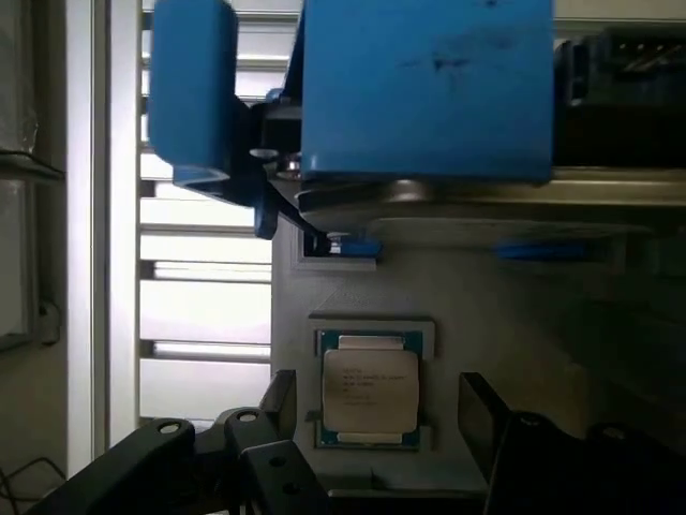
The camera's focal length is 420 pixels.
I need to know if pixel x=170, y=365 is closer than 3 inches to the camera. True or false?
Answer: False
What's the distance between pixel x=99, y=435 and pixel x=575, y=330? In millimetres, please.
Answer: approx 238 millimetres
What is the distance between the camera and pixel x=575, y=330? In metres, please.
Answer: Roughly 0.194 metres from the viewpoint.
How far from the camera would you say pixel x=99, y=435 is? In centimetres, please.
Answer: Estimated at 21.1 centimetres.
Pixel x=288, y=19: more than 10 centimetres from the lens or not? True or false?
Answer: True
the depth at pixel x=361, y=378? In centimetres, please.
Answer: Looks like 18.4 centimetres.
